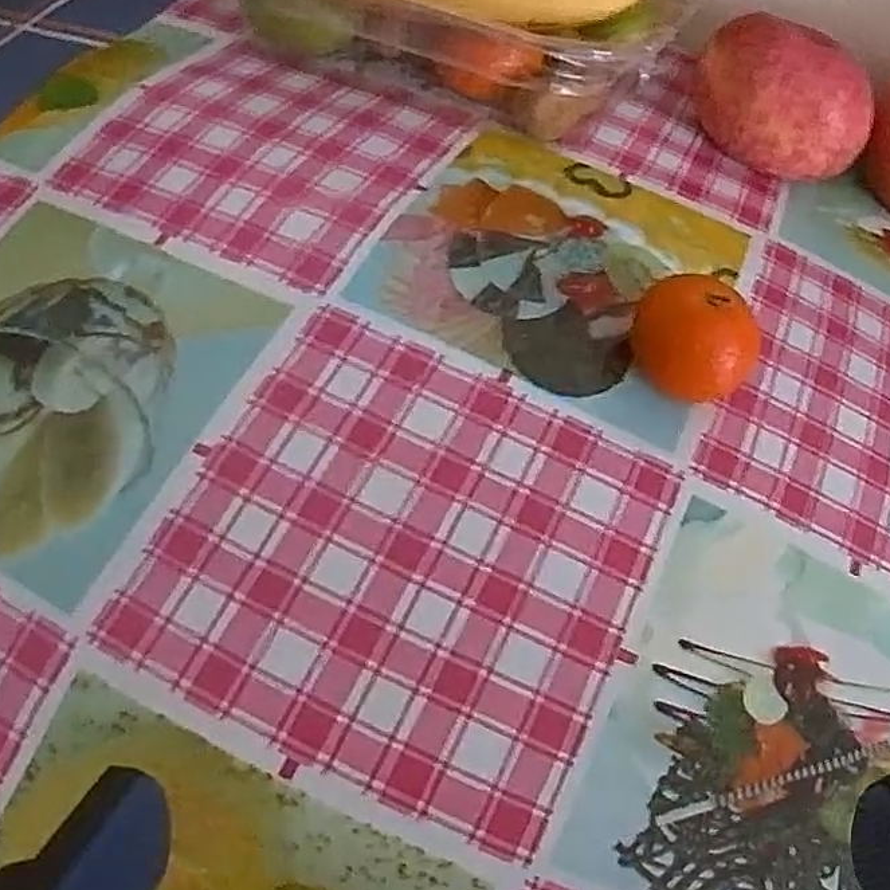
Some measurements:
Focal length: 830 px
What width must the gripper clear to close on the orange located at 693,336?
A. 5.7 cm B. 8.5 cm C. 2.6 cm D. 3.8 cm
D.
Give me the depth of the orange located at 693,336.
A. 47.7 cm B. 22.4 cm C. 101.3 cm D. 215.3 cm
B.
